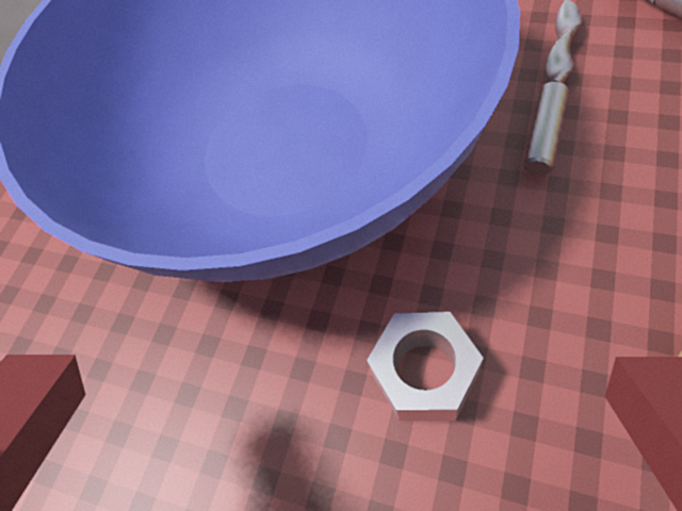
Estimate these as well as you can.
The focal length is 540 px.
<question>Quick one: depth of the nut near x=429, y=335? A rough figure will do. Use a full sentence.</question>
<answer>The photo places the nut near x=429, y=335 at a depth of 15 centimeters.</answer>
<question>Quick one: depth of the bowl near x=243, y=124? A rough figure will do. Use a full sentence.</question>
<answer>The photo places the bowl near x=243, y=124 at a depth of 20 centimeters.</answer>
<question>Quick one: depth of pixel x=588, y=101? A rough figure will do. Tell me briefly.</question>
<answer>The photo places pixel x=588, y=101 at a depth of 19 centimeters.</answer>
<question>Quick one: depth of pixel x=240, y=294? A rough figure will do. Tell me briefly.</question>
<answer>The photo places pixel x=240, y=294 at a depth of 17 centimeters.</answer>
